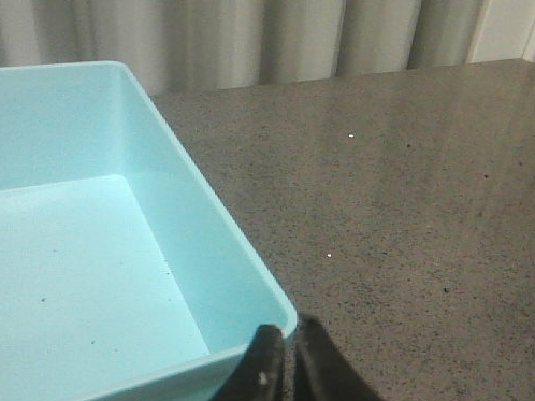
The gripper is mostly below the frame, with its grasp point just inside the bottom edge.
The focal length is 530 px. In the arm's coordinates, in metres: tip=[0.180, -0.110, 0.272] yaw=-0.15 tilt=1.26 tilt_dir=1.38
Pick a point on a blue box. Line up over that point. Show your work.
Blue box: at (213, 215)
Spot straight below the gripper: below the picture
Gap right in the picture ≈ -0.028 m
Gap up in the picture ≈ 0.152 m
Picture right, in the arm's axes = (cos(yaw), sin(yaw)) = (cos(-0.15), sin(-0.15)) = (0.989, -0.149)
Picture up, in the arm's axes = (-sin(yaw), cos(yaw)) = (0.149, 0.989)
Move = gap right · picture right + gap up · picture up = -0.028 · (0.989, -0.149) + 0.152 · (0.149, 0.989) = (-0.005, 0.154) m
Target = tip + move = (0.180, -0.110) + (-0.005, 0.154) = (0.175, 0.044) m
Distance to move = √((-0.005)² + 0.154²) = 0.154 m
Already lined up (within 0.02 m)? 0.154 ≥ 0.02, so no
